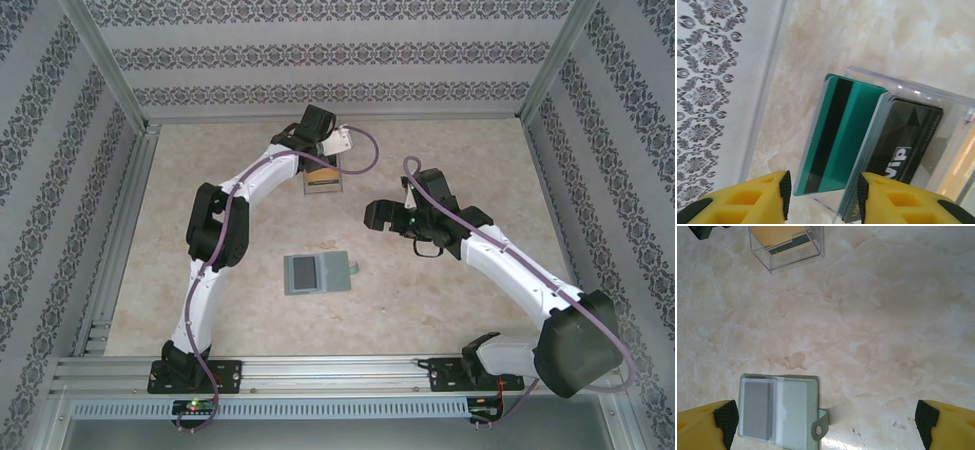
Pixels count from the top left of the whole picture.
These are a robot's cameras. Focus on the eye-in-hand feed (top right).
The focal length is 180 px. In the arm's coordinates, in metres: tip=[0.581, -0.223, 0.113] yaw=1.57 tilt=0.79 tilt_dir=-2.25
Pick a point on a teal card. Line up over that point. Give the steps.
Teal card: pixel (838, 135)
Where the gripper would land: (846, 170)
Offset right in the image ≈ -0.012 m
Offset up in the image ≈ 0.020 m
Image right, in the arm's axes = (cos(yaw), sin(yaw)) = (cos(1.57), sin(1.57)) = (0.001, 1.000)
Image up, in the arm's axes = (-sin(yaw), cos(yaw)) = (-1.000, 0.001)
Move = offset right · image right + offset up · image up = -0.012 · (0.001, 1.000) + 0.020 · (-1.000, 0.001) = (-0.020, -0.012) m
Goal = tip + move = (0.581, -0.223) + (-0.020, -0.012) = (0.561, -0.235) m
Length of the move = √((-0.020)² + (-0.012)²) = 0.023 m
Lined up before the move (within 0.02 m)? 0.023 ≥ 0.02, so no
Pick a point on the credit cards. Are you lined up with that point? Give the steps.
Credit cards: pixel (877, 140)
Where the gripper would land: (846, 170)
Offset right in the image ≈ 0.017 m
Offset up in the image ≈ 0.020 m
Image right, in the arm's axes = (cos(yaw), sin(yaw)) = (cos(1.57), sin(1.57)) = (0.001, 1.000)
Image up, in the arm's axes = (-sin(yaw), cos(yaw)) = (-1.000, 0.001)
Move = offset right · image right + offset up · image up = 0.017 · (0.001, 1.000) + 0.020 · (-1.000, 0.001) = (-0.020, 0.017) m
Goal = tip + move = (0.581, -0.223) + (-0.020, 0.017) = (0.561, -0.206) m
Length of the move = √((-0.020)² + 0.017²) = 0.026 m
Lined up (within 0.02 m)? 0.026 ≥ 0.02, so no
